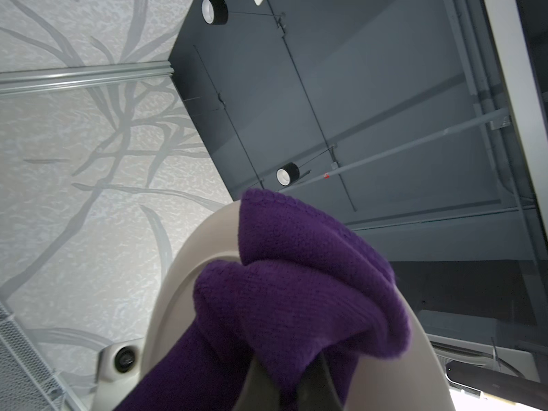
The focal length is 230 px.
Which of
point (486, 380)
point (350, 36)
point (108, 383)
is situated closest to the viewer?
point (108, 383)

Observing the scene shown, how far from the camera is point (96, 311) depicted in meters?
0.57

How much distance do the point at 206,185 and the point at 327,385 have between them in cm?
76.3

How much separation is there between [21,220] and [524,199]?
230.1 centimetres

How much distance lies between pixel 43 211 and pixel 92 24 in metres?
0.39

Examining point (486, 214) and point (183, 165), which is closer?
point (183, 165)

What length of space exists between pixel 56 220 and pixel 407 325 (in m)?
0.72

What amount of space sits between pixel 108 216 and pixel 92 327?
246 mm

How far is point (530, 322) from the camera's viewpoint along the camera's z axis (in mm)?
1715

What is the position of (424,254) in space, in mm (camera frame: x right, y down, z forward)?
(1373, 418, 2013)

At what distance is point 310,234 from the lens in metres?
0.08

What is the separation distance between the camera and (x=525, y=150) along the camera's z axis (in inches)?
39.51

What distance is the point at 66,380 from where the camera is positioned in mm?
525

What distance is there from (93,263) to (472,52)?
204.1cm

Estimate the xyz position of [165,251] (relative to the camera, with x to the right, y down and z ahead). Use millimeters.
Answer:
(-307, 123, 679)

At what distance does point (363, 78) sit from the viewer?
7.074ft

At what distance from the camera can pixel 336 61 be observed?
2285 mm

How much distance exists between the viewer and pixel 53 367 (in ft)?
1.67

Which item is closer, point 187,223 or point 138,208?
point 138,208

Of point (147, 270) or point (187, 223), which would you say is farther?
point (187, 223)

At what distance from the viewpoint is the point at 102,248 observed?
0.59 metres

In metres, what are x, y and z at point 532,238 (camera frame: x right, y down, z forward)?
(1.710, 0.206, 1.414)

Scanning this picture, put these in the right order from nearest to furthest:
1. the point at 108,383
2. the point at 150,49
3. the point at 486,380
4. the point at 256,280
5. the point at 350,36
the point at 256,280
the point at 108,383
the point at 486,380
the point at 150,49
the point at 350,36
